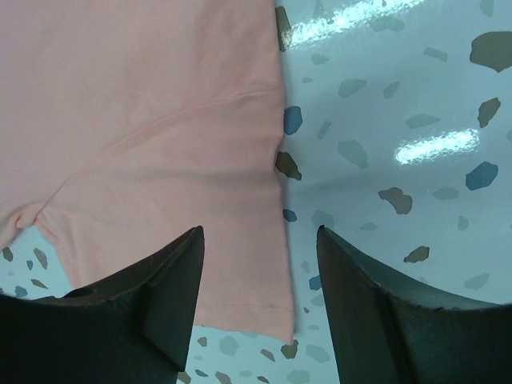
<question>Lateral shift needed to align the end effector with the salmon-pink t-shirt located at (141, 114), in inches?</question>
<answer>Left by 2.9 in</answer>
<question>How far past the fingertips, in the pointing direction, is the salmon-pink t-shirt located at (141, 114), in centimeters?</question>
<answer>Approximately 8.1 cm</answer>
